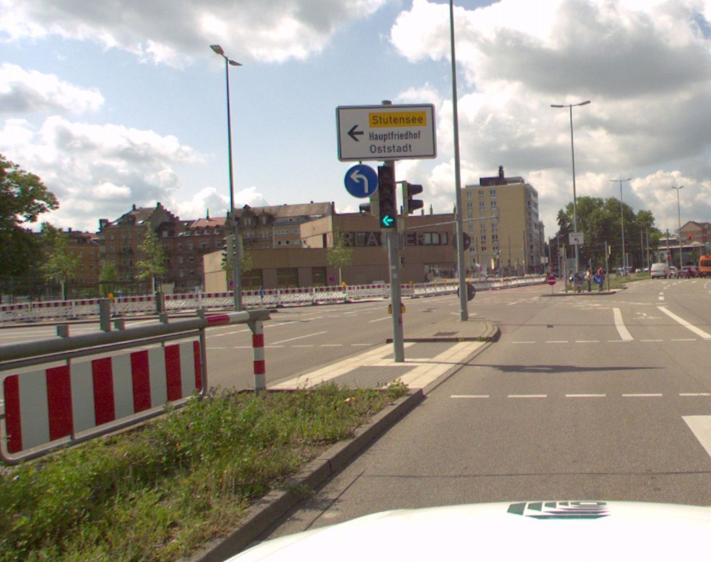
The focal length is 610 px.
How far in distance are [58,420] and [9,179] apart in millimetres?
95294

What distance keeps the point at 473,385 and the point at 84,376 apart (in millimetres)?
4590

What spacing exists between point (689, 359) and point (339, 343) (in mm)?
8460

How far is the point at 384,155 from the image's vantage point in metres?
11.0

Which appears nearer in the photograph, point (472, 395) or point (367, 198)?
point (472, 395)

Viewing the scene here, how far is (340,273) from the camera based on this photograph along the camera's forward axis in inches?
2348

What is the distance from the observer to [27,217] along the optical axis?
9279 centimetres

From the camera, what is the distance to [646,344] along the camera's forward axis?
11.4m

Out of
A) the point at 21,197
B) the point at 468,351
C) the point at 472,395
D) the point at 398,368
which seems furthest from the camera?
the point at 21,197

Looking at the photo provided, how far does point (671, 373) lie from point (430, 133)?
580 centimetres

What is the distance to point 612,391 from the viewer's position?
719 centimetres

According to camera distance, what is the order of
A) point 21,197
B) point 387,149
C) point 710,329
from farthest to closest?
1. point 21,197
2. point 710,329
3. point 387,149

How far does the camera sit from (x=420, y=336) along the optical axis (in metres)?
14.4

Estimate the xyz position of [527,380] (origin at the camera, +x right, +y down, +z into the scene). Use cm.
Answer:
(245, 143, 845)

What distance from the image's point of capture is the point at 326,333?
18.3 metres

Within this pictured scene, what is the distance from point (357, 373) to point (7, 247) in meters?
90.0

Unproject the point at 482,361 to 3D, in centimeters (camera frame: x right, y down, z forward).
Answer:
(221, 140, 1052)

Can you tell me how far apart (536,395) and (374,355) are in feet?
17.0

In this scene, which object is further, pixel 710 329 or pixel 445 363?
pixel 710 329

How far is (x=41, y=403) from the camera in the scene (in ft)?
17.0

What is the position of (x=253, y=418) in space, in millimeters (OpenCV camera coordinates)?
(-661, 975, 4856)

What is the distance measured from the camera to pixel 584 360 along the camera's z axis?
32.6 ft
